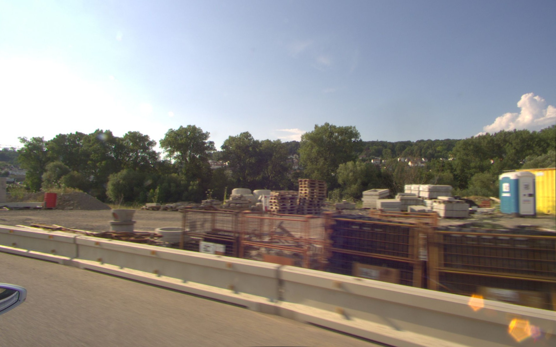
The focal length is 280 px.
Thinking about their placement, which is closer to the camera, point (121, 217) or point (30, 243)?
point (30, 243)

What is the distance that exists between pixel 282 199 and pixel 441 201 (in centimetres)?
804

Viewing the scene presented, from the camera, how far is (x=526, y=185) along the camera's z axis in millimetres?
14579

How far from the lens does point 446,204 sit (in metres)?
14.1

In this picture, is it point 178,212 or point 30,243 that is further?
point 178,212

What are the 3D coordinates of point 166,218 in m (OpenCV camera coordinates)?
(-4.81, 1.63, 12.21)

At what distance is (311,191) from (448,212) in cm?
679

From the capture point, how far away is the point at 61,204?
695 inches

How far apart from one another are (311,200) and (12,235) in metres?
11.3

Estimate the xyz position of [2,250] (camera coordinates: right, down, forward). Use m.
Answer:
(-5.74, 1.44, 5.92)

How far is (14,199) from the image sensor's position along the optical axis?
19.8 meters

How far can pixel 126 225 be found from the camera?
7.38 metres

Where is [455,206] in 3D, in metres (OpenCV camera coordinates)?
(8.75, 1.34, 14.01)

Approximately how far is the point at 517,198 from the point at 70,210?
2358cm

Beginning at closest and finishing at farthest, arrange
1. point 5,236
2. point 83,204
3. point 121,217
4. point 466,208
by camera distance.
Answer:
point 5,236, point 121,217, point 466,208, point 83,204

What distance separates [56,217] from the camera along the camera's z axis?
40.8 ft

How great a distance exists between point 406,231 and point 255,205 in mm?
9432

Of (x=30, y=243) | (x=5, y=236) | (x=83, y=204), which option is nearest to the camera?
(x=30, y=243)

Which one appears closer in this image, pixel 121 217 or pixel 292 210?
pixel 121 217

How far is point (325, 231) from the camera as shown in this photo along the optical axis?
957cm

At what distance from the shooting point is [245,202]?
48.9 feet

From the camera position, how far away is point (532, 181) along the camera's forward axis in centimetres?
1457

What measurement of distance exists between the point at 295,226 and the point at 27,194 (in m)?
21.5
